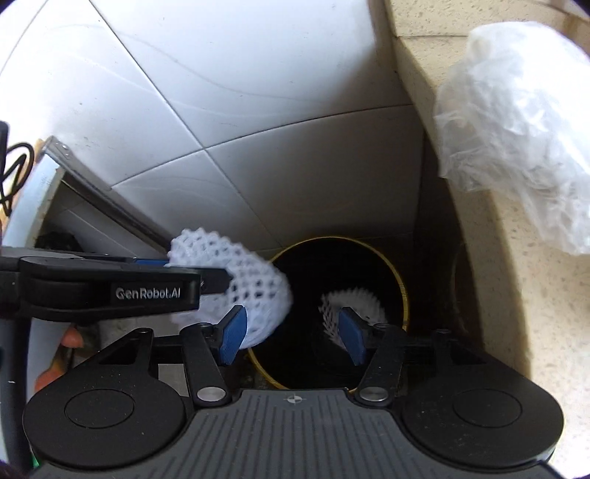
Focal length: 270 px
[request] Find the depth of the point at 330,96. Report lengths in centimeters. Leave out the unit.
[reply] 21
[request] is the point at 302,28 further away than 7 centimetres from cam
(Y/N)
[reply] Y.
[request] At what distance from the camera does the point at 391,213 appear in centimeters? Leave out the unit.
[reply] 36
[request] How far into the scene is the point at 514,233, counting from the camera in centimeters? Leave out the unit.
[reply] 7
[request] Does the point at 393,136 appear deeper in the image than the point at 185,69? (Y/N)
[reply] Y.
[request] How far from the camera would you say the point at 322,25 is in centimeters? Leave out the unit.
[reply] 15
